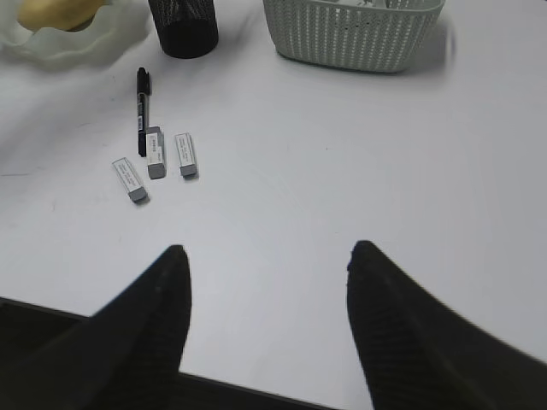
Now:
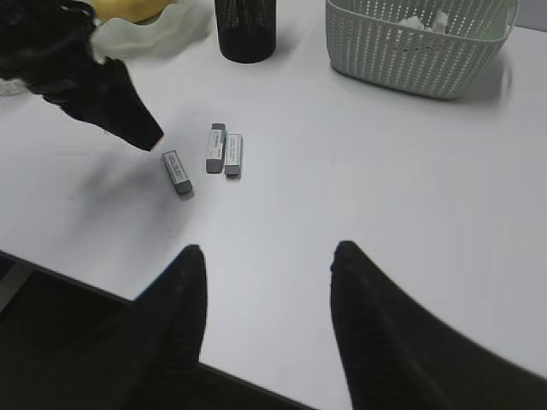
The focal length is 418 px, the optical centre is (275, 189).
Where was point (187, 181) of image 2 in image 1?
[141, 188]
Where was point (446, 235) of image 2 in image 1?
[405, 208]
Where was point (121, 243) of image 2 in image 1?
[79, 260]
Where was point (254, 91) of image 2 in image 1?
[201, 87]
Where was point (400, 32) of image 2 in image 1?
[338, 10]
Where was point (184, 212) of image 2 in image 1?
[142, 220]
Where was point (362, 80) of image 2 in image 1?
[309, 63]
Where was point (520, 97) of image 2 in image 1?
[465, 62]
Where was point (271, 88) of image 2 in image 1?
[218, 81]
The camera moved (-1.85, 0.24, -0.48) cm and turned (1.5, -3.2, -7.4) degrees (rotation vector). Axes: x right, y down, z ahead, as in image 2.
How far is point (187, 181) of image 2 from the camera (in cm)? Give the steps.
Match in image 1: (141, 188)
Lens distortion: small
Corrected for the turn = (141, 188) rotated by (-1.5, 3.2, 7.4) degrees = (167, 183)
Disparity in x = 167 - 187 = -20 px
Pixels from centre = 167 - 275 = -108 px
Depth = (focal length × move right - pixels from centre × move ahead) / disparity = (418 × (-1.85) - (-108) × (-0.48)) / (-20) = (-773.3 - 51.84) / (-20) = -825.14 / (-20) = 41.3 cm
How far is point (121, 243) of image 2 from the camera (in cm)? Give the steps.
Match in image 1: (79, 260)
Lens distortion: small
Corrected for the turn = (79, 260) rotated by (-1.5, 3.2, 7.4) degrees = (98, 246)
Disparity in x = 98 - 121 = -23 px
Pixels from centre = 98 - 275 = -177 px
Depth = (focal length × move right - pixels from centre × move ahead) / disparity = (418 × (-1.85) - (-177) × (-0.48)) / (-23) = (-773.3 - 84.96) / (-23) = -858.26 / (-23) = 37.3 cm
